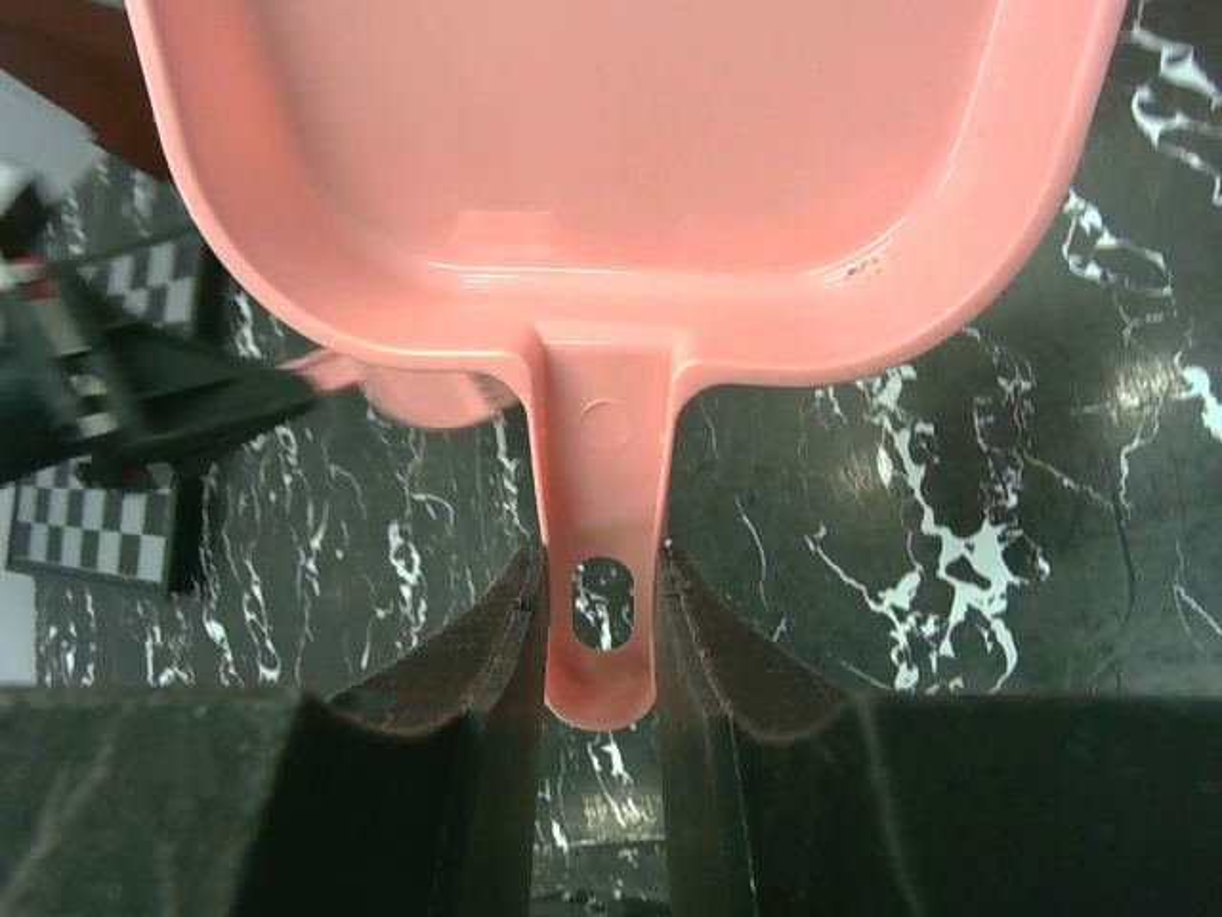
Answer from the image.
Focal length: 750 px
### I want to know how far the chessboard at x=73, y=530 is from the camera. (Unit: millimeters)
~681 mm

### How far is it from the pink dustpan at x=621, y=209 over to the handle at x=604, y=411 in millimeters?
~39 mm

### Before the grasp: does the handle at x=604, y=411 fit within a 10 mm grip aperture? (Y/N)
N

